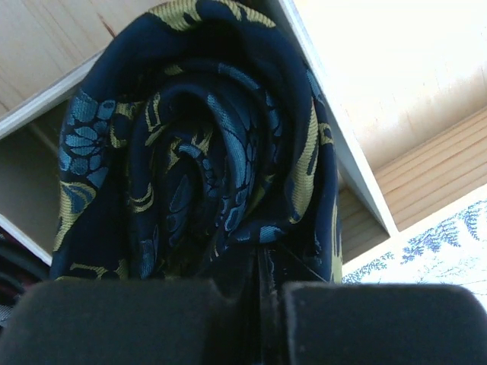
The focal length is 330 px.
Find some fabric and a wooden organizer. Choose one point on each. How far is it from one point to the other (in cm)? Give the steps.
Fabric: at (198, 163), depth ≈ 10.6 cm
Wooden organizer: at (449, 75), depth ≈ 15.8 cm
Difference in the image plane ≈ 12.1 cm
Depth difference = 15.8 − 10.6 = 5.2 cm
Distance = √(difference in the image plane² + depth difference²) = √(12.1² + 5.2²) = 13.2 cm
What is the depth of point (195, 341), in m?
0.031
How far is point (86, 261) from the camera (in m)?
0.093
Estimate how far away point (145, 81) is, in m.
0.090
